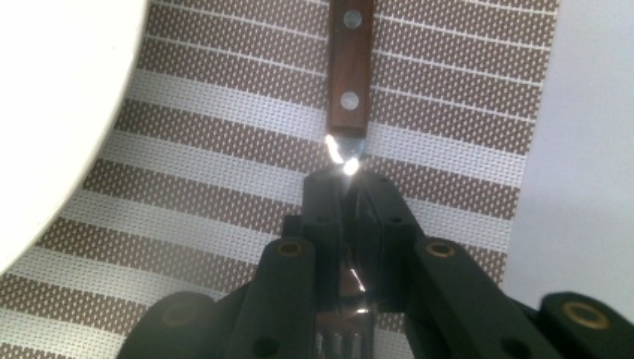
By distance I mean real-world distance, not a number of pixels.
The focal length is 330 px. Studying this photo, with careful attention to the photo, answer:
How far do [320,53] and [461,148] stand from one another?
58 mm

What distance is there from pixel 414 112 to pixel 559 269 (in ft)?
0.235

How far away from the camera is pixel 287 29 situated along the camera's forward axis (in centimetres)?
11.2

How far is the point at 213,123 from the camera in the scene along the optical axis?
0.364 feet

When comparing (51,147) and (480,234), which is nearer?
(51,147)

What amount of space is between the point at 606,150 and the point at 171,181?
0.148 metres

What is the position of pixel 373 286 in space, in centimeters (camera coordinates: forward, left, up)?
(7.9, -1.4, -2.6)

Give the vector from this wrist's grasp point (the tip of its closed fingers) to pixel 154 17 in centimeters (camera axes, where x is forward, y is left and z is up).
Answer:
(0.0, 6.5, 6.3)

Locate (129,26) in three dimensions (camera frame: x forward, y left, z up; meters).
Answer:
(0.076, 0.044, 0.036)

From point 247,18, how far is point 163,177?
0.203ft

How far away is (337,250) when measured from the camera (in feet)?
0.238

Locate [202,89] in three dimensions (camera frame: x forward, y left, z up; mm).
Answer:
(112, 39, 31)

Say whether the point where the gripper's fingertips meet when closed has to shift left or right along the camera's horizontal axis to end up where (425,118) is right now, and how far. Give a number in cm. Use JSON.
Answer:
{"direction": "right", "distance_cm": 2.8}

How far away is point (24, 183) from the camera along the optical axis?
80 mm

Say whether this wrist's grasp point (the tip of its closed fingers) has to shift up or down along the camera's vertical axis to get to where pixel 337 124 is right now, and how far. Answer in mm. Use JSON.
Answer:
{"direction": "up", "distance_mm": 22}

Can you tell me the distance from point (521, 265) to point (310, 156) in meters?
0.080

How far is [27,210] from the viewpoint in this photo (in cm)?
7.7

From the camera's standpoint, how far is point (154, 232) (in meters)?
0.110

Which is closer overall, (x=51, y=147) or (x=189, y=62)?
(x=51, y=147)

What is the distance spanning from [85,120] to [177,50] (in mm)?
47

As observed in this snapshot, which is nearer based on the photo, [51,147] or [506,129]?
[51,147]

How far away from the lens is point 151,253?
0.110 metres

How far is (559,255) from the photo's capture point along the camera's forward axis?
4.25 inches

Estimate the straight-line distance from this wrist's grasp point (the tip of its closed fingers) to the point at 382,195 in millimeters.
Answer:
31

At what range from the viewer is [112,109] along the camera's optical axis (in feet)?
0.247
